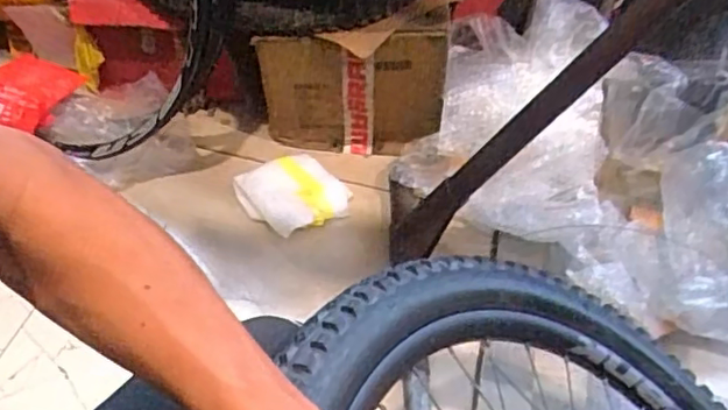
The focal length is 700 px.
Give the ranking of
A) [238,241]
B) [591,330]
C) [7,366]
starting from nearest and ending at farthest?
[591,330]
[7,366]
[238,241]

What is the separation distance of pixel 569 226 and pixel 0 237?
842 mm

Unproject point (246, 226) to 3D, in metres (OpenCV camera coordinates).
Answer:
(-0.183, 0.033, 1.065)

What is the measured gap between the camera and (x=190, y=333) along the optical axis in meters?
0.372

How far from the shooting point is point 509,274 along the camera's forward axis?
69.3 cm

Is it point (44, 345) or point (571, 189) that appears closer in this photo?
point (44, 345)

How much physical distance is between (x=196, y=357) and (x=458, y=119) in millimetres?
837

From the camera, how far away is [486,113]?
1.133m

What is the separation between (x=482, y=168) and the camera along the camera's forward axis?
3.180 ft

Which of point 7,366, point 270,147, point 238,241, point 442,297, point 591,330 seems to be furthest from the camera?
point 270,147

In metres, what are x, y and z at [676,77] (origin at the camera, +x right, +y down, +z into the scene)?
(0.466, -0.193, 1.100)

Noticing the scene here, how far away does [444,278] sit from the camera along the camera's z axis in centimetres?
62.9

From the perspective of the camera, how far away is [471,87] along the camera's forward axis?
1.185 meters

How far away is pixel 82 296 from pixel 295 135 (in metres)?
0.859

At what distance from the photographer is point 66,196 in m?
0.351

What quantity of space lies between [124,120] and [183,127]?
0.330ft

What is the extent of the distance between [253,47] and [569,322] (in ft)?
2.072

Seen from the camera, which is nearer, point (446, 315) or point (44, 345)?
point (446, 315)

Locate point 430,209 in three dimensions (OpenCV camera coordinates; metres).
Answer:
(0.094, 0.006, 1.031)

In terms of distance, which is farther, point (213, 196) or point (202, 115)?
point (202, 115)

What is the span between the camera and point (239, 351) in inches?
15.16

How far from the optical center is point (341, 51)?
3.395 ft

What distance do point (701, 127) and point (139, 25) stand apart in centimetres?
91.0
